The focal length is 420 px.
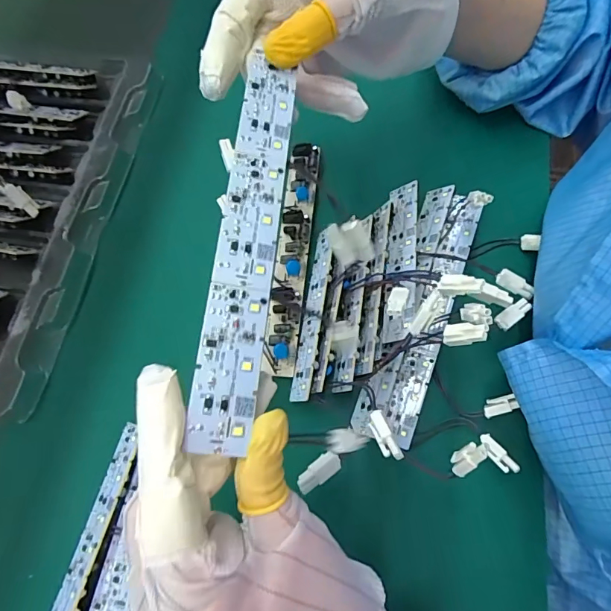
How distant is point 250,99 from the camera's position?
0.201m

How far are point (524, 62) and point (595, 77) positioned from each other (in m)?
0.053

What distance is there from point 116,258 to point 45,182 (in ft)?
0.275

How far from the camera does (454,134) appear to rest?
1.189ft

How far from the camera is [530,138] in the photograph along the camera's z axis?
1.168 ft

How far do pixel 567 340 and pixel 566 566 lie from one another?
17.1 centimetres

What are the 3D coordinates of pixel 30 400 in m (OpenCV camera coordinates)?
(-0.187, 0.065, 0.287)

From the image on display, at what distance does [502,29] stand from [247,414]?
1.054ft

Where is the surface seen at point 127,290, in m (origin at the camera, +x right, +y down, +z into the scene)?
(-0.148, -0.013, 0.349)

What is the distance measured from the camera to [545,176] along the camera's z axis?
0.361m

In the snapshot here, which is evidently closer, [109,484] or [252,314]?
[252,314]

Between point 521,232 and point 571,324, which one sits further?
point 521,232

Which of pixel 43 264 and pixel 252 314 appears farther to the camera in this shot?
pixel 43 264

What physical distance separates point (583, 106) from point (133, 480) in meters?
0.429

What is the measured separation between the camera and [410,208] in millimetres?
313

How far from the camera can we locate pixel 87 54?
37.9 cm

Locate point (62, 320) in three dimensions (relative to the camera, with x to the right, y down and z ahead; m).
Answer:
(-0.176, 0.011, 0.306)

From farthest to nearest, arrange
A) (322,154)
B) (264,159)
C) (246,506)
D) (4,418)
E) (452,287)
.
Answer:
1. (322,154)
2. (4,418)
3. (452,287)
4. (264,159)
5. (246,506)

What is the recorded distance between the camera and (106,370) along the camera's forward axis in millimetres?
329

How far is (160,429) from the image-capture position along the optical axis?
13.7cm

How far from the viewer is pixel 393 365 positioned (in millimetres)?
279

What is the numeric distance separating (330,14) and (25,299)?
0.270 meters

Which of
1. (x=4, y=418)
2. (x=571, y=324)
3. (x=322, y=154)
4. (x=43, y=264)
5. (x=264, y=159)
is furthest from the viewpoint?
(x=322, y=154)
